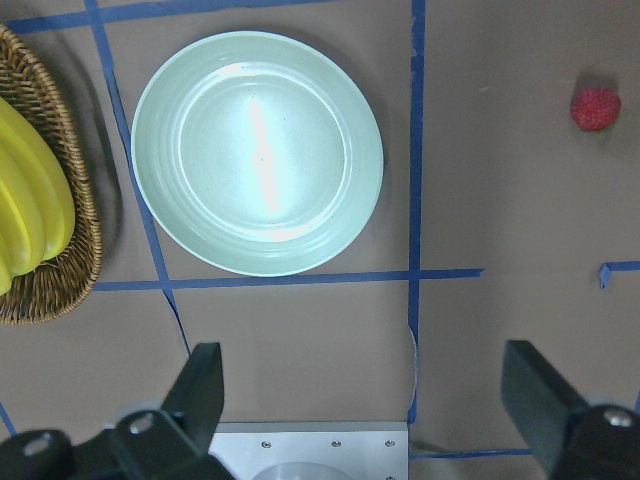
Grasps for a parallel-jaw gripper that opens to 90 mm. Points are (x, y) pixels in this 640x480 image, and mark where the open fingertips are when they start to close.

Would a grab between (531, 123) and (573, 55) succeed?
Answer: No

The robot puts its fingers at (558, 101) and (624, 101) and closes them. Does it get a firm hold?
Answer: Yes

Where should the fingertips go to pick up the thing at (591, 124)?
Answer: [[569, 140], [612, 73]]

